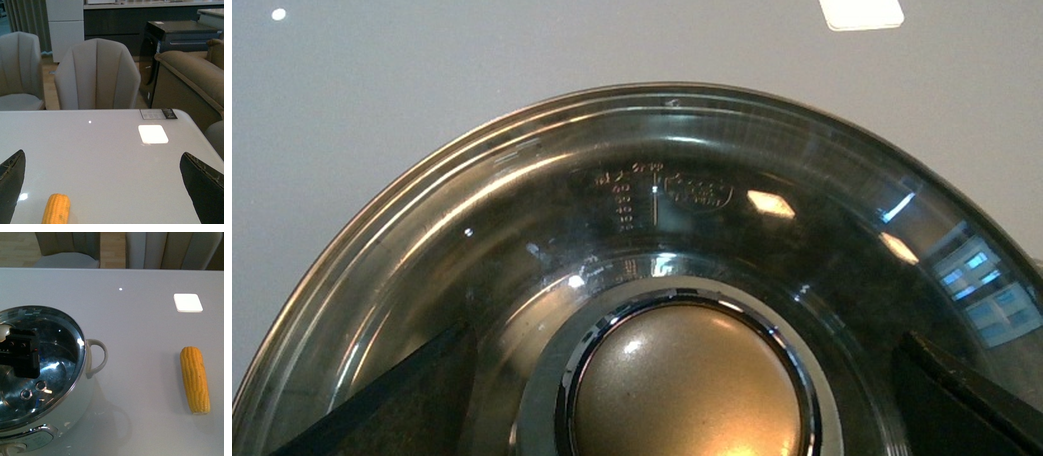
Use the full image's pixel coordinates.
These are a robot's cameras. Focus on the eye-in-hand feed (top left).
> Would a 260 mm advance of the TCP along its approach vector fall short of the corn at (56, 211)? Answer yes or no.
no
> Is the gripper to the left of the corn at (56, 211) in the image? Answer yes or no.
no
